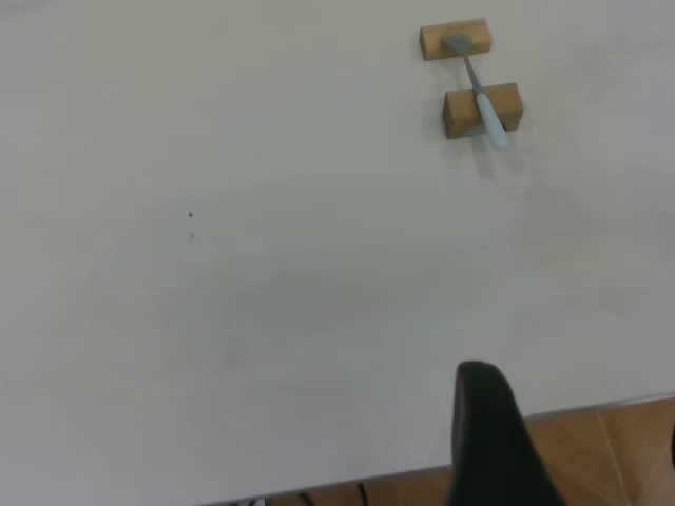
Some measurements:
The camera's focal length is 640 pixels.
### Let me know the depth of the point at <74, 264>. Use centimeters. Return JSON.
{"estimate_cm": 53.7}

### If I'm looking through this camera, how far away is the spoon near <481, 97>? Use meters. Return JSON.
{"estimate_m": 0.538}

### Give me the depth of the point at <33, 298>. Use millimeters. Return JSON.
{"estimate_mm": 525}

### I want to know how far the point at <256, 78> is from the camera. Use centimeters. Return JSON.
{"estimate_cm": 61.6}

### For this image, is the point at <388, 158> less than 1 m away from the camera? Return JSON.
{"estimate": true}

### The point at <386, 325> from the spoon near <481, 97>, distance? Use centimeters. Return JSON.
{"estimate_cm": 20.6}

